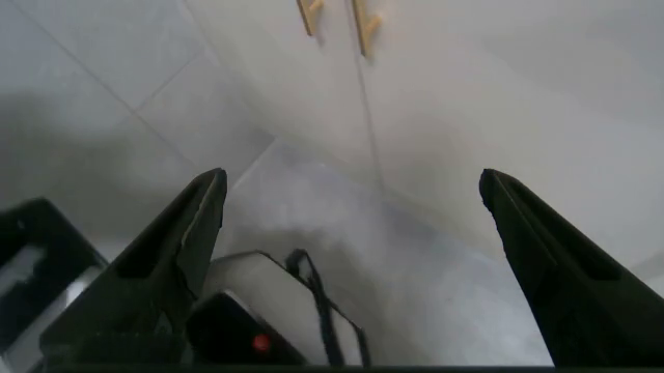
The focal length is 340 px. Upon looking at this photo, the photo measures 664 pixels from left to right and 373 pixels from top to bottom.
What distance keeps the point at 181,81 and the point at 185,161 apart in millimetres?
202

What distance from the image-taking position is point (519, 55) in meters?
0.261

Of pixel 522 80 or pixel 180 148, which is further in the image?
pixel 180 148

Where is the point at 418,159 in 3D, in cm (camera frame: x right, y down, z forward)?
(12.9, -4.0, 50.3)

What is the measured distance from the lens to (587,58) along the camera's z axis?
23.1cm

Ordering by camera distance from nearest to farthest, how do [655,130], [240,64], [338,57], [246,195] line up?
[655,130] < [338,57] < [240,64] < [246,195]

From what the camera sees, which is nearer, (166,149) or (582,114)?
(582,114)

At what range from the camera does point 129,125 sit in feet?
2.258

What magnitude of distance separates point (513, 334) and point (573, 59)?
646mm

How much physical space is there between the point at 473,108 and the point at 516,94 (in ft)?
0.163

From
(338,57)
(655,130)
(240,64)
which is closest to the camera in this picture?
(655,130)

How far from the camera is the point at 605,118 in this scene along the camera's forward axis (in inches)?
10.13

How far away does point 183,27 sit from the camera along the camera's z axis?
670 millimetres

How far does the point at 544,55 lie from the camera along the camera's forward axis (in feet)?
0.816

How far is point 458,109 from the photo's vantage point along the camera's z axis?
1.172ft

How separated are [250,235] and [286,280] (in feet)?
1.294

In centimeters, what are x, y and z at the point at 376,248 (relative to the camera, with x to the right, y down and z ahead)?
(11.3, 15.9, 86.3)

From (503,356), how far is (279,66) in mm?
714

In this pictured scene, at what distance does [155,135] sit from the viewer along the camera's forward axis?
2.437ft

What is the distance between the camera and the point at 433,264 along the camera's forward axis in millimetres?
807

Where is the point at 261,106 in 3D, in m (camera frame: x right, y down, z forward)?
(-0.162, -0.185, 0.785)

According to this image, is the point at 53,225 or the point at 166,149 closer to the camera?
the point at 53,225

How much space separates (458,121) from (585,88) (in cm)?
13.5
